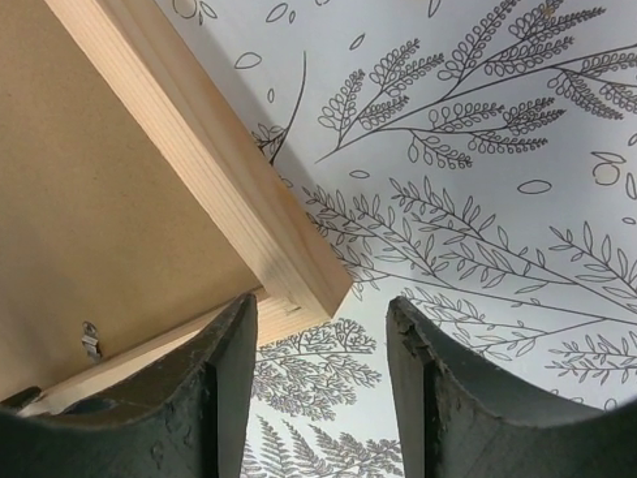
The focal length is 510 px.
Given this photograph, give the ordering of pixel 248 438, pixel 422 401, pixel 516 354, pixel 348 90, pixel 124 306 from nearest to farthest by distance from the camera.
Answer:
pixel 422 401, pixel 348 90, pixel 516 354, pixel 124 306, pixel 248 438

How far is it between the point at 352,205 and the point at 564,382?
0.281ft

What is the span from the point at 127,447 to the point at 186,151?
103mm

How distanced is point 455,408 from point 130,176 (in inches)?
5.49

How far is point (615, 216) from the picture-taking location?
126mm

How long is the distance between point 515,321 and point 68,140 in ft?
0.52

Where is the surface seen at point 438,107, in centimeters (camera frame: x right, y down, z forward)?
(3.1, -3.3, 13.0)

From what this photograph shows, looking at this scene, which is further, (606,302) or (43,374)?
(43,374)

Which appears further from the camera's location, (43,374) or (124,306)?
(43,374)

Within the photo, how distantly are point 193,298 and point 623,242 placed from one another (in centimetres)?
14.0

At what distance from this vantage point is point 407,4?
12.1 centimetres

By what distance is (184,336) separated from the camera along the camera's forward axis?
0.621 ft

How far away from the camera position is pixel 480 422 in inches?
2.40

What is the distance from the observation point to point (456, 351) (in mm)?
99

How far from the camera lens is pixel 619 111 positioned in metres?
0.12

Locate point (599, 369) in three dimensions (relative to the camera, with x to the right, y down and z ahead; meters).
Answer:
(0.084, 0.039, 0.148)

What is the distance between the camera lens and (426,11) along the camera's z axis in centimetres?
12.0

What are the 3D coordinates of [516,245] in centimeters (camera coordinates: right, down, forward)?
(5.5, 0.2, 14.0)

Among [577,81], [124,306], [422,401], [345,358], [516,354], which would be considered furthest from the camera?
[124,306]

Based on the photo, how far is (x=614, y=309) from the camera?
0.452 feet

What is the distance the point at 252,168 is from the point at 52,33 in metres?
0.08

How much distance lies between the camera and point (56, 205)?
19.8cm

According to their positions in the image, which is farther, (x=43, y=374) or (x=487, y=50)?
(x=43, y=374)
